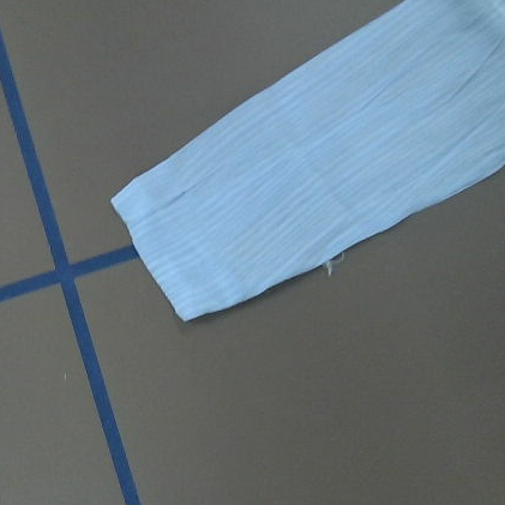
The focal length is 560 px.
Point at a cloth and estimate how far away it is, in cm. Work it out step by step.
Pixel: (421, 103)
Edge pixels: (312, 60), (410, 214)
Apparent size = sqrt((410 - 312)^2 + (214 - 60)^2) = 183 px
Real size: about 12.7 cm
Depth = focal length * real size / apparent size = 560 * 12.7 / 183 = 38.9 cm
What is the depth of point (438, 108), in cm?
38.8
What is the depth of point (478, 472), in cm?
38.0
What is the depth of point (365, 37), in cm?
39.2
